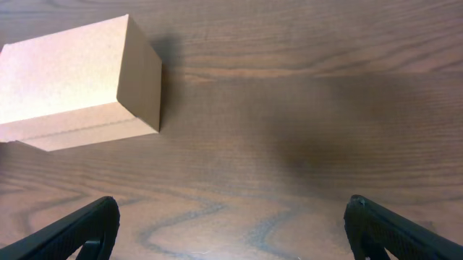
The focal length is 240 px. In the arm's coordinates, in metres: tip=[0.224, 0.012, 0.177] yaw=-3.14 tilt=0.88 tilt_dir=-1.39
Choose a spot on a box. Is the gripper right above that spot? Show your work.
Box: at (81, 72)
Spot straight below the gripper: (264, 229)
Error right in the image ≈ -0.199 m
Error up in the image ≈ 0.167 m
Image right, in the arm's axes = (cos(yaw), sin(yaw)) = (cos(-3.14), sin(-3.14)) = (-1.000, -0.002)
Image up, in the arm's axes = (-sin(yaw), cos(yaw)) = (0.002, -1.000)
Move = error right × image right + error up × image up = -0.199 × (-1.000, -0.002) + 0.167 × (0.002, -1.000) = (0.199, -0.167) m
Goal = tip + move = (0.224, 0.012) + (0.199, -0.167) = (0.423, -0.155) m
Length of the move = √(0.199² + (-0.167)²) = 0.260 m
Lined up (within 0.02 m)? 0.260 ≥ 0.02, so no
